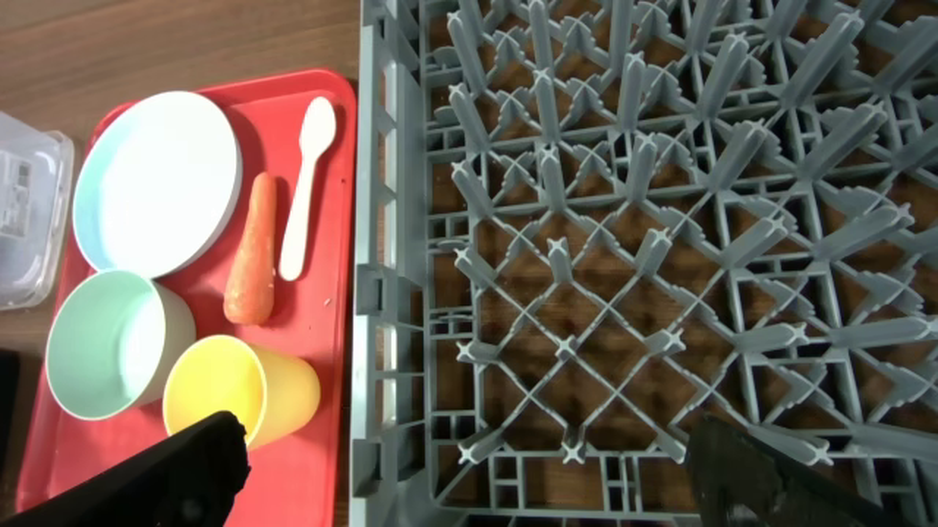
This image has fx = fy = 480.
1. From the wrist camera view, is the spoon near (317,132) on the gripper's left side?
Yes.
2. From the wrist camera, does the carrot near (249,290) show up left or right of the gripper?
Easy: left.
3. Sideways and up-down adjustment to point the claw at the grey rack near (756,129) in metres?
Move the gripper 0.156 metres to the right and 0.031 metres up.
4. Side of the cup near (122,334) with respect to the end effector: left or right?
For the cup near (122,334), it's left.
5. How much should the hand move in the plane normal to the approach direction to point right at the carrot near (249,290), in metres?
To center the carrot near (249,290) on the tool axis, the gripper moves 0.168 metres to the left and 0.101 metres down.
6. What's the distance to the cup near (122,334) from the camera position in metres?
Its depth is about 0.417 metres.
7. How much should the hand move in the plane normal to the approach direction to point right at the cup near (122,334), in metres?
To center the cup near (122,334) on the tool axis, the gripper moves 0.304 metres to the left and 0.160 metres down.
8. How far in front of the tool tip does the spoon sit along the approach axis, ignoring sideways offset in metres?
The spoon is 0.344 metres ahead.
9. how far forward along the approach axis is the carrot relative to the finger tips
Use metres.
About 0.252 metres.
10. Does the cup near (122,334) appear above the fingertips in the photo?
Yes.
